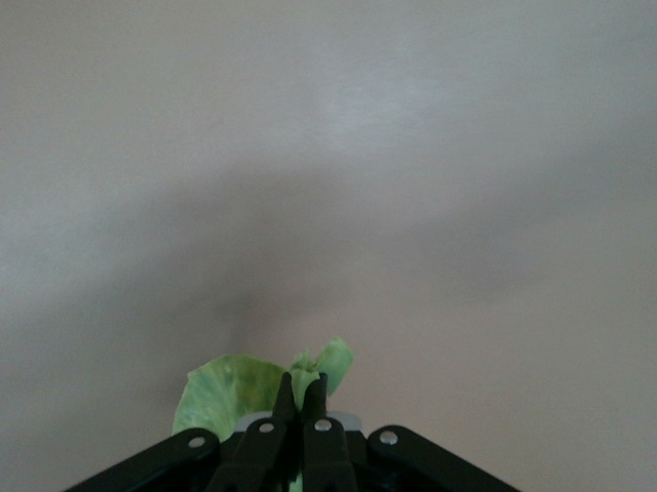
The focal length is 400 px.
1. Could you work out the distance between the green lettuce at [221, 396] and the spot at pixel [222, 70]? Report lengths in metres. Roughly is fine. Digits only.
0.24
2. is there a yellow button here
no
